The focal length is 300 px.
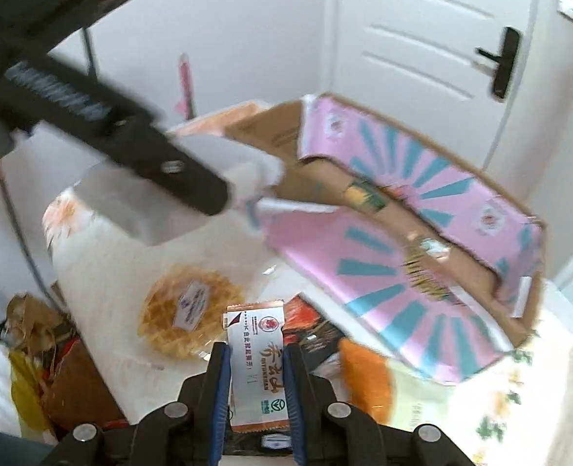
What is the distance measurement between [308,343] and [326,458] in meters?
0.16

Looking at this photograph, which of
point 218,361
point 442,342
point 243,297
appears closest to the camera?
point 218,361

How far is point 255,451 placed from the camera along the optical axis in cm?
16.1

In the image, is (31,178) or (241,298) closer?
(241,298)

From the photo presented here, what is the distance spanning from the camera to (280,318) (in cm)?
11.8

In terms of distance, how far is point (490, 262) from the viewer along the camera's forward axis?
0.28m

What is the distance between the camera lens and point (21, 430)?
0.34 m

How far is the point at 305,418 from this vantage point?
0.07 meters

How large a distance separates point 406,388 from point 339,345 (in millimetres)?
69

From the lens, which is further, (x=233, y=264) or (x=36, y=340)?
(x=36, y=340)

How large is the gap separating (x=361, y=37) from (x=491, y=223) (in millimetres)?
1056

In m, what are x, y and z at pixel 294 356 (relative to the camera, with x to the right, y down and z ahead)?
(0.003, 0.043, 0.099)

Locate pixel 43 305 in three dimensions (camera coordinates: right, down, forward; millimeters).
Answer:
(-695, 184, 640)

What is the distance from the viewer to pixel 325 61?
3.787 feet

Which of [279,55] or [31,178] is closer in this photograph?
[31,178]

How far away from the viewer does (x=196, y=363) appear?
0.20m

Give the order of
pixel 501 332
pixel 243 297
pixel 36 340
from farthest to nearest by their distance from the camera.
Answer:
pixel 36 340 → pixel 243 297 → pixel 501 332

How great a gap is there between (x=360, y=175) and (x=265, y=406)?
0.33m

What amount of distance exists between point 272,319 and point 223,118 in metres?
0.42

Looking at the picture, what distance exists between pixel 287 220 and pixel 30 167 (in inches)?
32.11

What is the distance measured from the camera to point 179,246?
292 millimetres

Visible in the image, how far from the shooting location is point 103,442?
4.9 cm

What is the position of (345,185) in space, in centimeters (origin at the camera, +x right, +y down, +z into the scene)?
(7.1, -5.8, 35.4)
